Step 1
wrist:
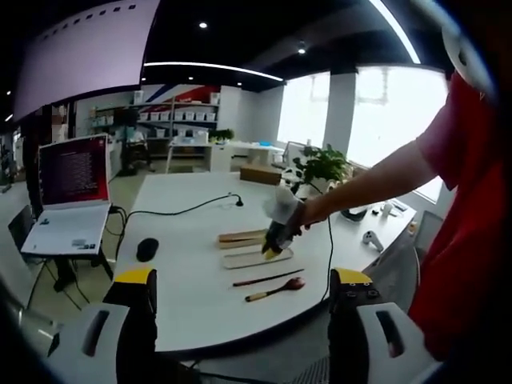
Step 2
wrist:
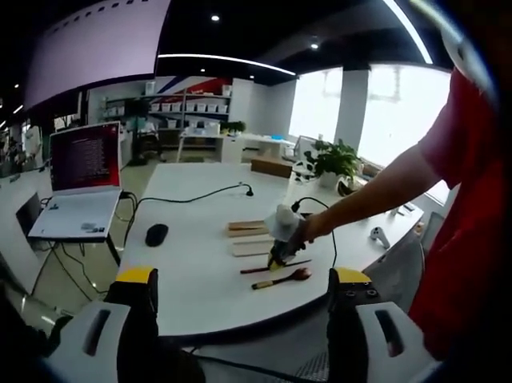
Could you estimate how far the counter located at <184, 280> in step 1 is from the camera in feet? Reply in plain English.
1.3 ft from the camera.

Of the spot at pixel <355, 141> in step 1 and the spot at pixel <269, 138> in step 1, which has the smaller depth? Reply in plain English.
Should be the spot at pixel <355, 141> in step 1.

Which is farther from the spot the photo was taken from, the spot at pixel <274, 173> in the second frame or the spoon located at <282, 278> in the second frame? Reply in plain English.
The spot at pixel <274, 173> in the second frame is deeper.

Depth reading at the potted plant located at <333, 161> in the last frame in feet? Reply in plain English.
Looks like 3.5 ft.

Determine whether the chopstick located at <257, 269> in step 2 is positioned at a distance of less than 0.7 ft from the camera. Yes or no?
no

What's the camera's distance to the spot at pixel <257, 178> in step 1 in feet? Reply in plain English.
That's 4.1 ft.

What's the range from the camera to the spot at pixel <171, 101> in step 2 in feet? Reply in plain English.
It's roughly 15.8 ft from the lens.

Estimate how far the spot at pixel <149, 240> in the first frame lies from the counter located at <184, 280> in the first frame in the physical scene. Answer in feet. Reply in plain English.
About 0.6 ft.

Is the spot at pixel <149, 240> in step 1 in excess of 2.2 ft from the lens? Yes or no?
no

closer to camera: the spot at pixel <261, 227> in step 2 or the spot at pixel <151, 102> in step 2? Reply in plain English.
The closer one is the spot at pixel <261, 227> in step 2.

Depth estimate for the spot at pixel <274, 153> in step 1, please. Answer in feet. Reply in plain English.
The camera is 11.7 ft from the spot at pixel <274, 153> in step 1.

